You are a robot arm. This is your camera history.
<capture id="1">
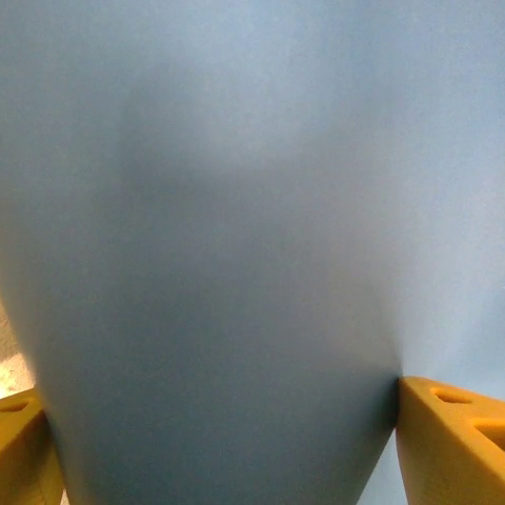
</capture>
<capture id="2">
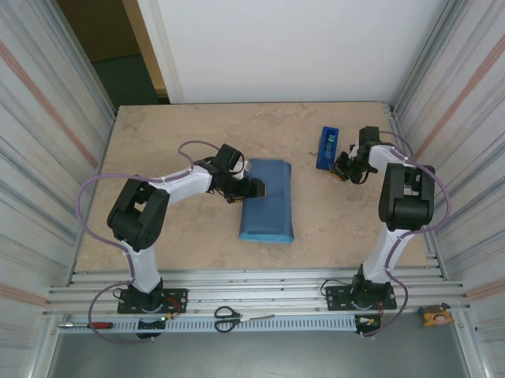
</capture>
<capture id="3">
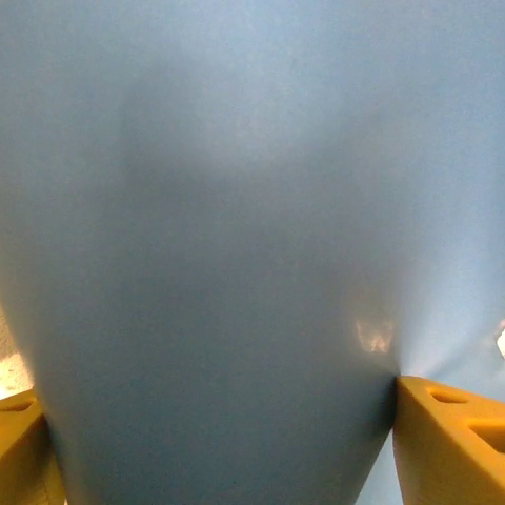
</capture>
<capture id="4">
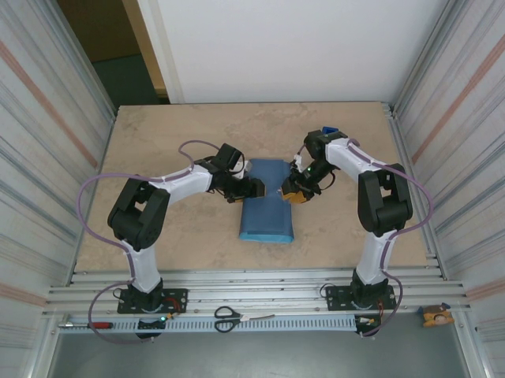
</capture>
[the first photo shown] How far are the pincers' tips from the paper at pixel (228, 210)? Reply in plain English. The gap from the gripper tips to the paper at pixel (228, 210) is around 0.051 m.
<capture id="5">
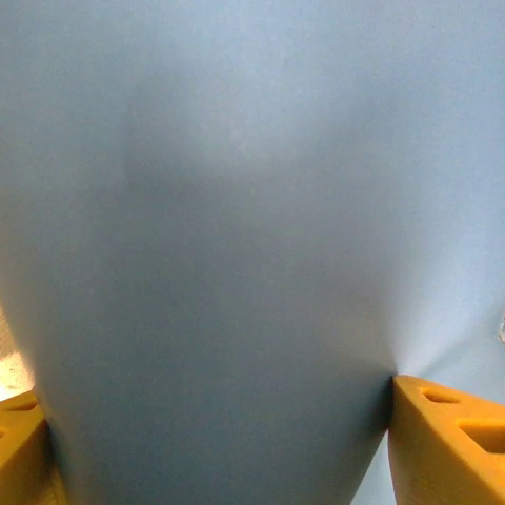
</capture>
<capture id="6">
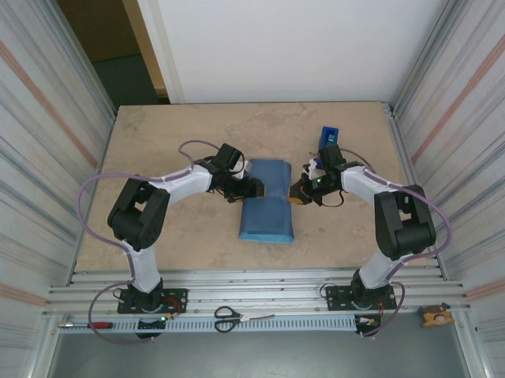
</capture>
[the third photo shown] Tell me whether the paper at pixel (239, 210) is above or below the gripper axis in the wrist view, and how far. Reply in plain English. In the wrist view, the vertical jog that puts the tool tip in line with the paper at pixel (239, 210) is 0.050 m up.
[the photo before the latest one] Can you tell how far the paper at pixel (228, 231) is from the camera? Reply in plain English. Relative to the camera, the paper at pixel (228, 231) sits at a depth of 0.063 m.
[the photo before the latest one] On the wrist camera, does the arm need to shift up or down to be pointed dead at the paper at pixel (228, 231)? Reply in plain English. Seen from the hand camera, aiming at the paper at pixel (228, 231) calls for a shift up.
